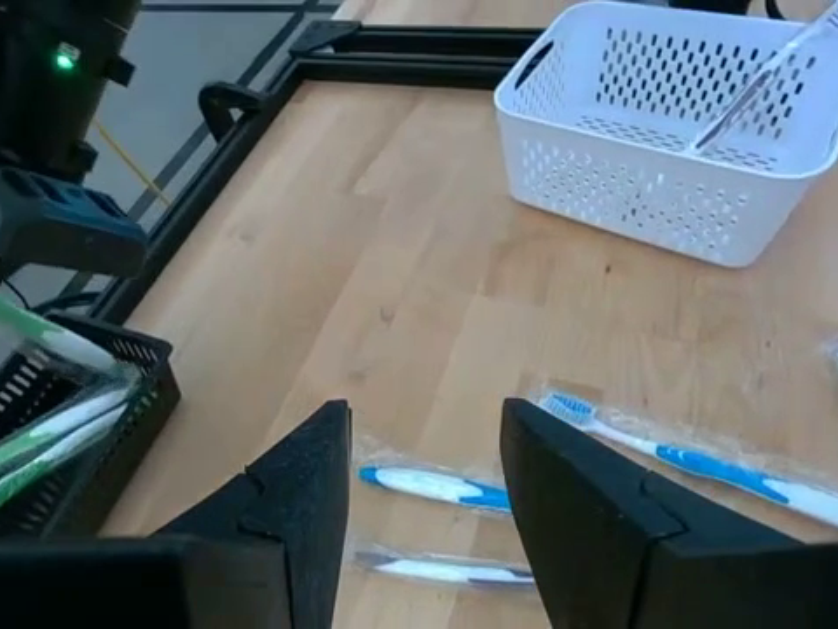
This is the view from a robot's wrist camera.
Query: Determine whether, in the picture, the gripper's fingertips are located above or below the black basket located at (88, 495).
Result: The gripper's fingertips appear above the black basket located at (88, 495) in the picture.
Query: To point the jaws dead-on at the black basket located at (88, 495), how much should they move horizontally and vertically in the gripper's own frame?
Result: To aim the arm at the black basket, jog it 168 mm to the left and 144 mm down.
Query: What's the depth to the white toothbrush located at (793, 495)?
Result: As far as I can tell, the white toothbrush located at (793, 495) is 272 mm from the camera.
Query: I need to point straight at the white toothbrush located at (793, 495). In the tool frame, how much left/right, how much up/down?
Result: The alignment correction needed for the white toothbrush located at (793, 495) in gripper coordinates is 196 mm to the right and 118 mm down.
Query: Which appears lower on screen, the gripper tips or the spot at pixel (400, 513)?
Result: In the 2D image, the spot at pixel (400, 513) appears lower than the gripper tips.
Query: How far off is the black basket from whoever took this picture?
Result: Seen from the camera, the black basket lies at a depth of 315 mm.
